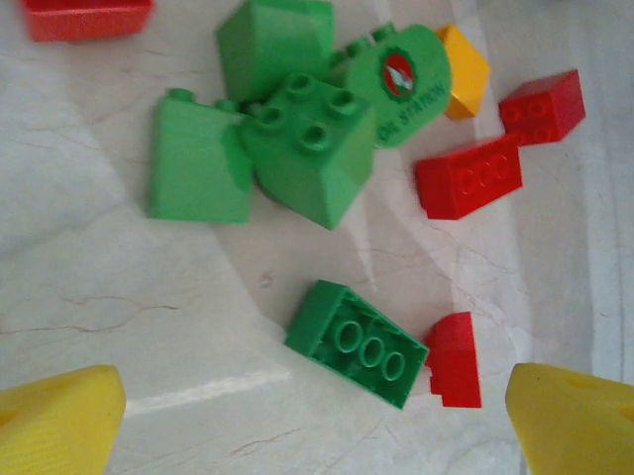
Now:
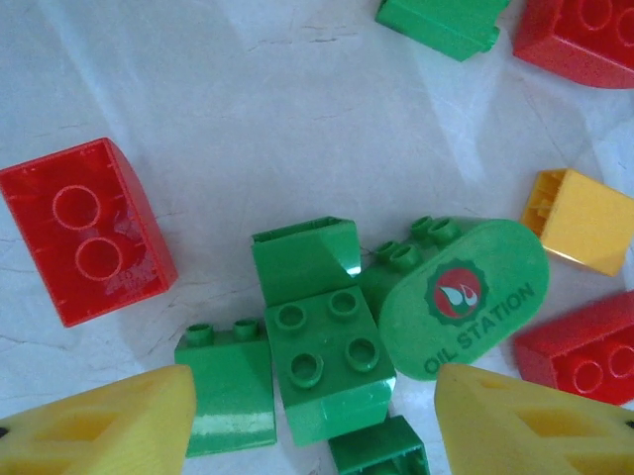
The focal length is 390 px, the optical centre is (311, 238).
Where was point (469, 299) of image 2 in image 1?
[406, 83]
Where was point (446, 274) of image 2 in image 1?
[391, 57]
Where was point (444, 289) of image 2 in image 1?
[390, 69]
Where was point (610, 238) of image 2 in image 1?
[473, 85]
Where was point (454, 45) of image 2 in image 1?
out of view
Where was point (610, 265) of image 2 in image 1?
[473, 106]
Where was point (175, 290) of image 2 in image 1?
[132, 55]
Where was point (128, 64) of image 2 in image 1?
out of view
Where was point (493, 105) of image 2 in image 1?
out of view
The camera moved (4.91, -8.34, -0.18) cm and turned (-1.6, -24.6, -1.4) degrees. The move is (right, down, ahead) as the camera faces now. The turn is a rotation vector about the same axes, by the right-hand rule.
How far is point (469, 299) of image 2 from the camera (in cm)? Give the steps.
Same point in image 1: (406, 83)
Lens distortion: small
Without the rotation = (406, 83) rotated by (1.6, 24.6, 1.4) degrees = (628, 36)
Parallax in y = 36 − 299 = -263 px
Pixels from centre = 36 − 238 = -202 px
Depth = (focal length × move down − pixels from centre × move ahead) ÷ parallax = (390 × (-8.34) − (-202) × (-0.18)) ÷ (-263) = (-3252.6 − 36.36) ÷ (-263) = -3288.96 ÷ (-263) = 12.5 cm
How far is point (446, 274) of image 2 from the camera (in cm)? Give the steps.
Same point in image 1: (391, 57)
Lens distortion: small
Without the rotation = (391, 57) rotated by (1.6, 24.6, 1.4) degrees = (606, 7)
Parallax in y = 7 − 274 = -267 px
Pixels from centre = 7 − 238 = -231 px
Depth = (focal length × move down − pixels from centre × move ahead) ÷ parallax = (390 × (-8.34) − (-231) × (-0.18)) ÷ (-267) = (-3252.6 − 41.58) ÷ (-267) = -3294.18 ÷ (-267) = 12.3 cm
